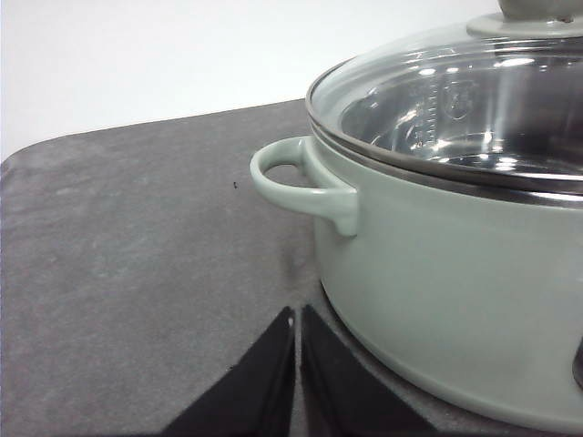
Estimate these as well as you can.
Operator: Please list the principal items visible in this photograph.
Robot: Pale green pot, glass lid, dark grey tabletop, dark gripper tips
Operator: nearer the camera? the dark grey tabletop at pixel (138, 256) or the steamer at pixel (455, 301)
Robot: steamer
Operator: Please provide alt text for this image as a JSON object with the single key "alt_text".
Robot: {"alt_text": "A pale green pot with a transparent lid stands on a dark grey surface before a white background."}
Operator: What's the spatial distance between the dark grey tabletop at pixel (138, 256) and the steamer at pixel (455, 301)? (in centimetres) Number only.
Robot: 30
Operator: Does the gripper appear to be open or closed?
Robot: Closed, or nearly so
Operator: depth from camera for the spot at pixel (550, 384)
(in centimetres) Number only.
Robot: 16
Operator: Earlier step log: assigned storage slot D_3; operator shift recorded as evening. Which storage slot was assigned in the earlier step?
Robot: The assigned storage slot was D_3.
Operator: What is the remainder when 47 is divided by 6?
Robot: Five
